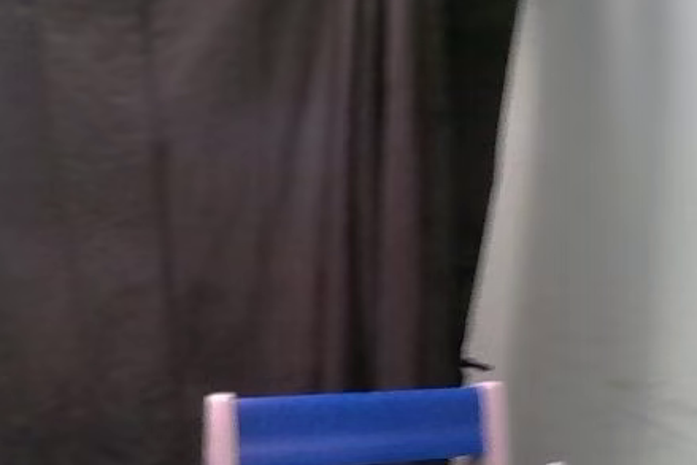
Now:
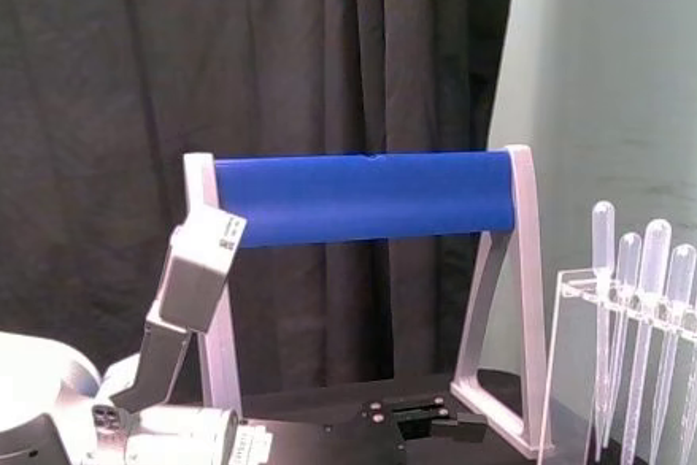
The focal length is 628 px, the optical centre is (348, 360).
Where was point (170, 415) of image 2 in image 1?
out of view
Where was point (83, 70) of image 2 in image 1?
[115, 250]
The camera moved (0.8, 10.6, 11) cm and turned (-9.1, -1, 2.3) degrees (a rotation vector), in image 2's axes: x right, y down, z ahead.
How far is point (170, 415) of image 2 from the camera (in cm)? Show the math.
Same point in image 1: out of view, so can't triangulate
Depth by eye ≈ 35.0 cm
